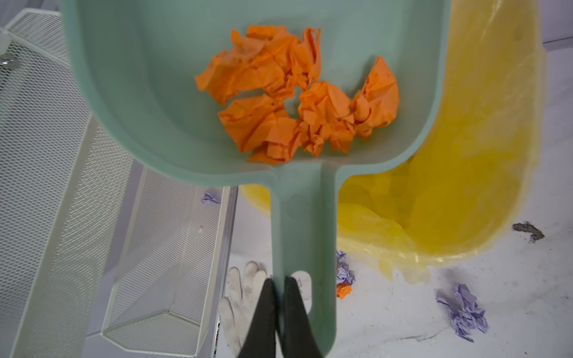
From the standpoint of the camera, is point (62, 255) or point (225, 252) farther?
point (225, 252)

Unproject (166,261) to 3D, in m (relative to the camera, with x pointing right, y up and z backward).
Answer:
(-0.208, -0.143, -0.364)

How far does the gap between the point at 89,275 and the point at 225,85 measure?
21.7 cm

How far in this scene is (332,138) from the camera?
0.376ft

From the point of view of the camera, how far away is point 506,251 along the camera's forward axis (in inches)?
11.51

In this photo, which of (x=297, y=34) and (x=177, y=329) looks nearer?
(x=297, y=34)

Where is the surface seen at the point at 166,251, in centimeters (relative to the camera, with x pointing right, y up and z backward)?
(-20.7, -12.7, -36.6)

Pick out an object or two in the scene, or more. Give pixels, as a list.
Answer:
- green dustpan [139,93]

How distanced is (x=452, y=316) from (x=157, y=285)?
47.4 cm

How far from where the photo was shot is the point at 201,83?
0.097 m

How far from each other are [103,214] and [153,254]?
0.186m

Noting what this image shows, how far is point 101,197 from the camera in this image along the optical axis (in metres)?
0.185

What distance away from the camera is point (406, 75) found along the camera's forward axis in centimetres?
11.6

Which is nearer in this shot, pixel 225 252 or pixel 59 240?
pixel 59 240

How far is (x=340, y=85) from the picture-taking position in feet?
0.389

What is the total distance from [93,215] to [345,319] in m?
0.391

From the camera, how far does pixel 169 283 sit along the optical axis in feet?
1.215

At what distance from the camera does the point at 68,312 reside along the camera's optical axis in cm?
17.1
